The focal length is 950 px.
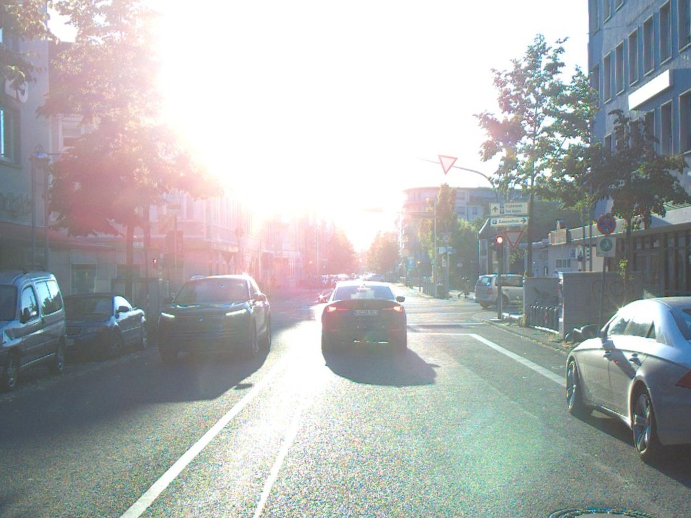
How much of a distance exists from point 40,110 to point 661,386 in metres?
21.3

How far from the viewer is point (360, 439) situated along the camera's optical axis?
905cm

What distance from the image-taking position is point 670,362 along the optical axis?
25.8 feet

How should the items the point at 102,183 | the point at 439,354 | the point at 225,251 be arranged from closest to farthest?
the point at 439,354 < the point at 102,183 < the point at 225,251

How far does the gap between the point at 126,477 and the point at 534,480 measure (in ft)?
10.4

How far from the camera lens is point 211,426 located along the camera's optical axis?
32.7ft

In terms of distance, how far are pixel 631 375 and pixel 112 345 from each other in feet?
44.9

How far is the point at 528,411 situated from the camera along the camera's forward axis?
11.0m

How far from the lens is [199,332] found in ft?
61.0

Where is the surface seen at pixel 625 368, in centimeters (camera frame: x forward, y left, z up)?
(895, -268, -100)

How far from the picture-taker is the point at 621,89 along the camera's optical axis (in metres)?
36.1

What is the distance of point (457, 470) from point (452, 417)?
281cm

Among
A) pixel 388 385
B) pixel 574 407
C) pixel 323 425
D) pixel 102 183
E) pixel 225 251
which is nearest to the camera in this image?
pixel 323 425

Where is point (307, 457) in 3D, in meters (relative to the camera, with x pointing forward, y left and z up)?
(8.26, 0.32, -1.65)

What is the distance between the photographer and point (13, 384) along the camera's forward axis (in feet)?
47.6

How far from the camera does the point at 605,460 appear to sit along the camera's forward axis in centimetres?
806

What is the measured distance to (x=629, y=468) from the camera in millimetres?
7796

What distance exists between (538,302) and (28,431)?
68.9 ft

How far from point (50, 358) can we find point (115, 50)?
1183 cm

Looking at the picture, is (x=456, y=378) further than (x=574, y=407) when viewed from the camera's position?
Yes

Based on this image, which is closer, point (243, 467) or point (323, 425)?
point (243, 467)

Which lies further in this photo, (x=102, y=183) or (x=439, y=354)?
(x=102, y=183)

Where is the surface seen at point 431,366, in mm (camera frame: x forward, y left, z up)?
(16859, -1537, -1828)
